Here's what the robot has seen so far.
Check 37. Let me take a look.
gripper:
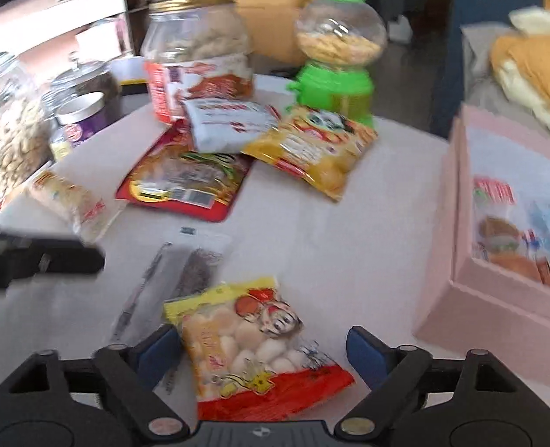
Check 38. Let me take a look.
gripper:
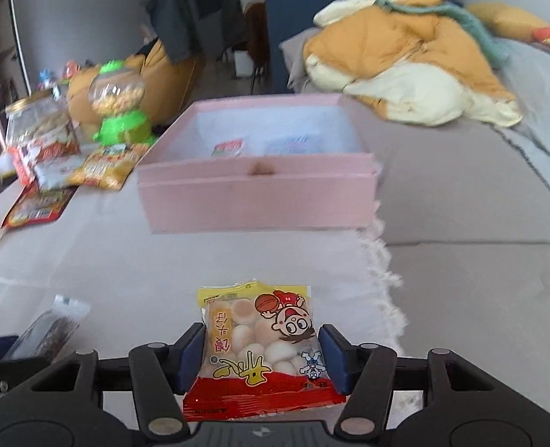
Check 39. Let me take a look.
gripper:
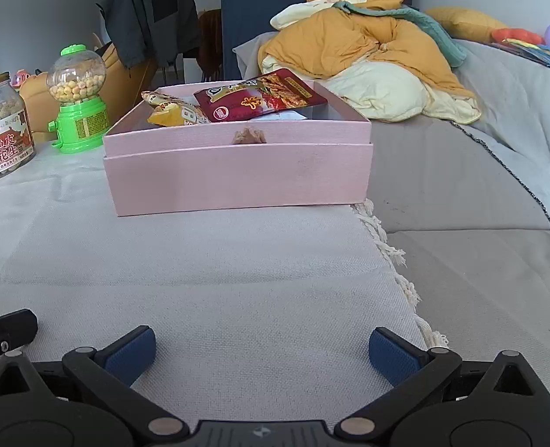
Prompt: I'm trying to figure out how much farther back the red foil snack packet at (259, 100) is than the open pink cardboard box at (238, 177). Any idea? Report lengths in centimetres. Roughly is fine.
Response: Around 9 cm

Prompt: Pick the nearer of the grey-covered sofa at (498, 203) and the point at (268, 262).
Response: The point at (268, 262)

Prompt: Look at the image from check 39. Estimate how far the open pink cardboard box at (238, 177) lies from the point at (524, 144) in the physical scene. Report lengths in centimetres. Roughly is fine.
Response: Around 78 cm

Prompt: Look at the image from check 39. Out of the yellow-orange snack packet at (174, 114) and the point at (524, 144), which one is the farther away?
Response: The point at (524, 144)

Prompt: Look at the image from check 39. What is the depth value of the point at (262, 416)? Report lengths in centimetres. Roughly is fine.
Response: Around 11 cm

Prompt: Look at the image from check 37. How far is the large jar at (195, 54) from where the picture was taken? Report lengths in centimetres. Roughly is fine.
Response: Around 27 cm

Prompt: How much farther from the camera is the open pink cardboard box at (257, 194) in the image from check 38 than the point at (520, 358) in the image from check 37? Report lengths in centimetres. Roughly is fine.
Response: 13 cm

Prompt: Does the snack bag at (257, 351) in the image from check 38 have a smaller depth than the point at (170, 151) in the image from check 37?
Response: Yes

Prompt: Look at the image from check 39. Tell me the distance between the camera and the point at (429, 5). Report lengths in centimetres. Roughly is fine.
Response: Around 118 cm

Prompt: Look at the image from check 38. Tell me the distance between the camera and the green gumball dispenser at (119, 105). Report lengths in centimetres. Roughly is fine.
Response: Around 39 cm

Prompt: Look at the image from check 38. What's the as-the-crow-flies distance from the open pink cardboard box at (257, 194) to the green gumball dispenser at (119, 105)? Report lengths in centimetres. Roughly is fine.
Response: Around 28 cm

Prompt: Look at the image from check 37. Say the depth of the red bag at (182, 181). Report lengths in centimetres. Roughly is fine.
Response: Around 24 cm

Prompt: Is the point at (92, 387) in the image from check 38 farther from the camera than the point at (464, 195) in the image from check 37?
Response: No

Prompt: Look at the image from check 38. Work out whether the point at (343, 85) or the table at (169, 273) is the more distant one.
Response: The point at (343, 85)

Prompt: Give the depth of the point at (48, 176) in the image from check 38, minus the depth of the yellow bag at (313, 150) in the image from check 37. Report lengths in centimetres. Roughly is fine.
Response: 11 cm

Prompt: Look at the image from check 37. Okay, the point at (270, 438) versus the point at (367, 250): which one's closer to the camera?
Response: The point at (270, 438)

